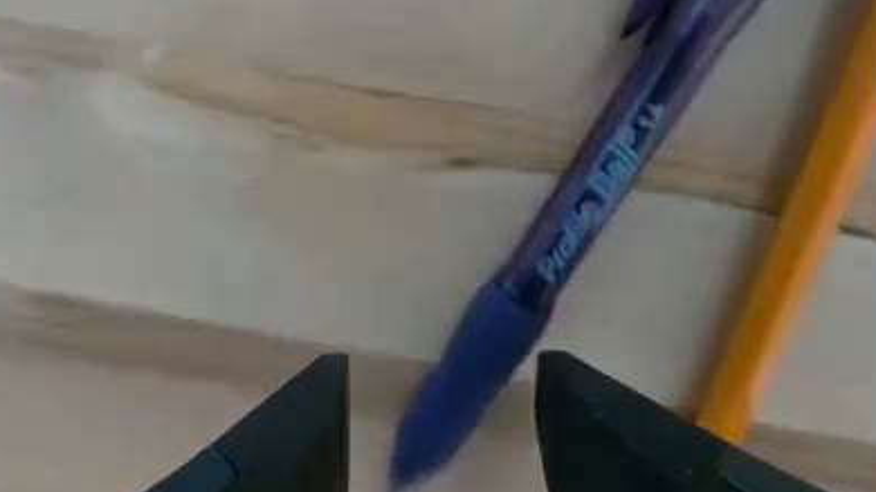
Question: Tool frame: the blue-purple pen at (x=605, y=189)'s up/down offset from the tool axis? No need to be exact.
Answer: Up 3 centimetres.

Question: Does the end effector need a leftward or rightward shift to align with the blue-purple pen at (x=605, y=189)?
Answer: Right.

